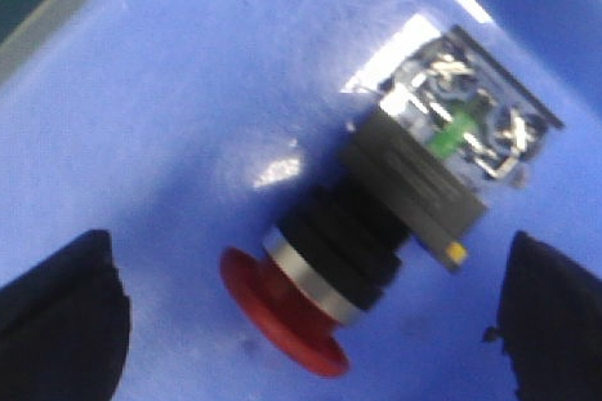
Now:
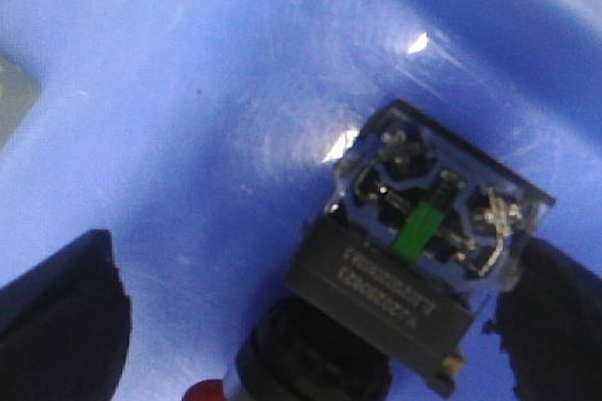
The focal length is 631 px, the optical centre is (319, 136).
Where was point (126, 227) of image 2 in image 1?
[165, 112]
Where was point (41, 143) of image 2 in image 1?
[97, 30]
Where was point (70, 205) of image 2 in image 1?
[115, 87]
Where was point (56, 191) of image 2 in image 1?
[104, 73]
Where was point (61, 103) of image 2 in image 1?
out of view
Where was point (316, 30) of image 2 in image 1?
out of view
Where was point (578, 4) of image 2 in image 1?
out of view
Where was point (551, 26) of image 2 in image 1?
out of view
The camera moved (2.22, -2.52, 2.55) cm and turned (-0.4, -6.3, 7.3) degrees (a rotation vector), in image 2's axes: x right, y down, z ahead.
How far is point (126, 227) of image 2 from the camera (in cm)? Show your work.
Match in image 1: (165, 112)
Lens distortion: small
Without the rotation = (165, 112) rotated by (0.4, 6.3, -7.3) degrees = (235, 123)
Disparity in x = 235 - 126 = 109 px
Pixels from centre = 235 - 319 = -84 px
Depth = (focal length * move right - pixels from centre * move ahead) / disparity = (631 * 2.22 - (-84) * 2.55) / 109 = (1400.82 - (-214.2)) / 109 = 1615.02 / 109 = 14.8 cm
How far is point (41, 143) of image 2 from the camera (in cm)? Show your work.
Match in image 1: (97, 30)
Lens distortion: small
Without the rotation = (97, 30) rotated by (0.4, 6.3, -7.3) degrees = (161, 53)
Disparity in x = 161 - 41 = 120 px
Pixels from centre = 161 - 319 = -158 px
Depth = (focal length * move right - pixels from centre * move ahead) / disparity = (631 * 2.22 - (-158) * 2.55) / 120 = (1400.82 - (-402.9)) / 120 = 1803.72 / 120 = 15.0 cm
